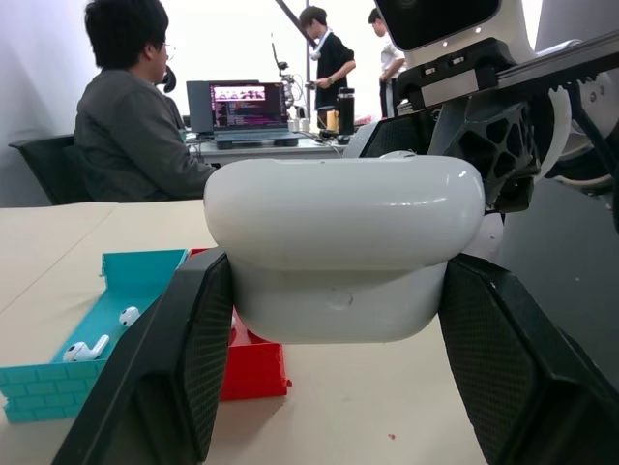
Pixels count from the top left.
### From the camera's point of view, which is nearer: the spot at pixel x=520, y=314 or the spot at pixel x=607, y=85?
spot at pixel x=520, y=314

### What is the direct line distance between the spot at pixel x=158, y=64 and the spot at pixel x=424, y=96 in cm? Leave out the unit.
116.4

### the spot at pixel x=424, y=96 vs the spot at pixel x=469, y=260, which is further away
spot at pixel x=424, y=96

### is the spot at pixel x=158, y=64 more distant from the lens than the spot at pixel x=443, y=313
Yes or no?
yes

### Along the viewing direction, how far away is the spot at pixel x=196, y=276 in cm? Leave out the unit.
7.8

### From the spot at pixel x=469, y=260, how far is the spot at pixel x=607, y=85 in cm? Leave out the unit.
15.6

